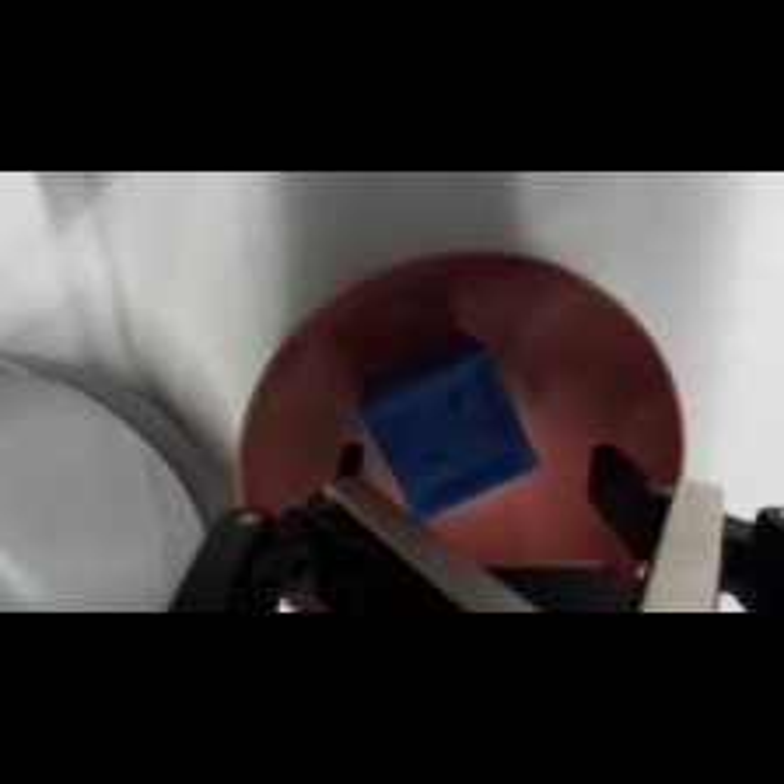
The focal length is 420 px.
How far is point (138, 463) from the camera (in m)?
0.211
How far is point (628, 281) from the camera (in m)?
0.208
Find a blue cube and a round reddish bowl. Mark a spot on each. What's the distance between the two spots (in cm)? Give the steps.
Blue cube: pixel (449, 425), depth ≈ 17.2 cm
Round reddish bowl: pixel (586, 341), depth ≈ 17.4 cm
Difference across the image ≈ 6.6 cm
Depth difference = 17.4 − 17.2 = 0.2 cm
Straight-line distance = √(difference across the image² + depth difference²) = √(6.6² + 0.2²) = 6.6 cm
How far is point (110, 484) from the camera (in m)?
0.213
